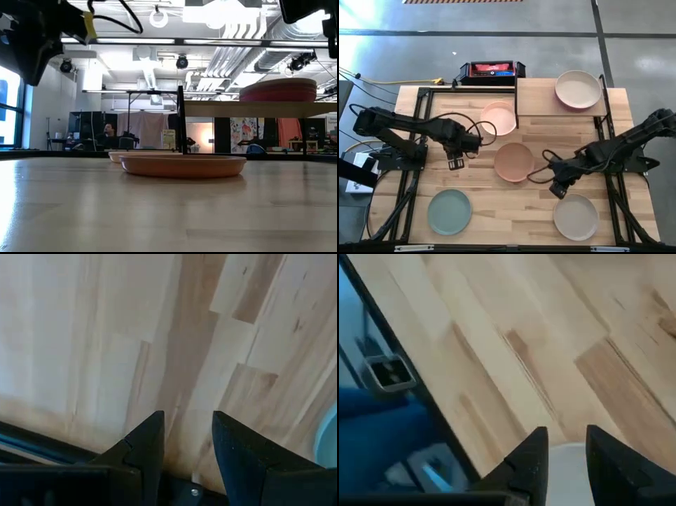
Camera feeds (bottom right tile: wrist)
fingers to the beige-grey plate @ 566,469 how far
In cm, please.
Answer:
17.3
